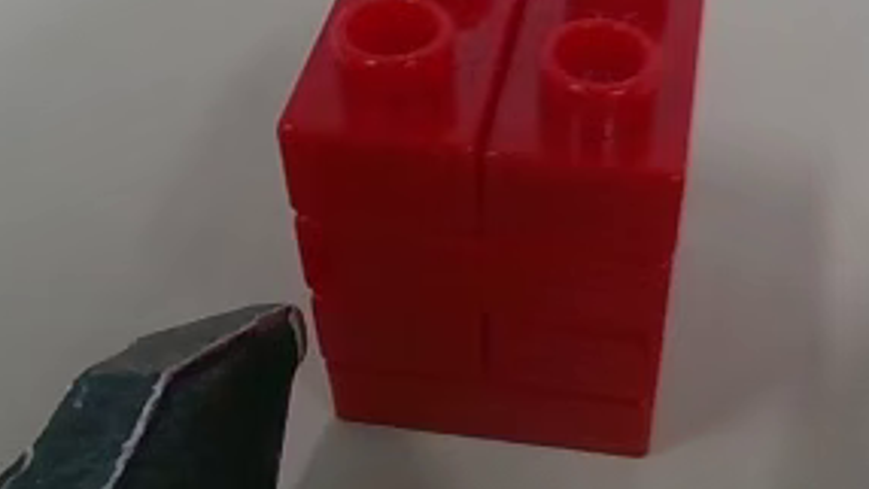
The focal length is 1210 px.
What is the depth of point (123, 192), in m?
0.13
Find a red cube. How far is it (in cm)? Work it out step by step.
Location: (493, 183)
Edge pixels: (281, 143), (682, 192)
Size in pixels = sqrt((682 - 281)**2 + (192 - 143)**2) = 404 px
True size ~ 3.1 cm
Distance from the camera = focal length * true size / size in pixels = 1210 * 3.1 / 404 = 9.3 cm
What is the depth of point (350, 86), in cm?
9.1
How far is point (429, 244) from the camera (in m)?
0.10
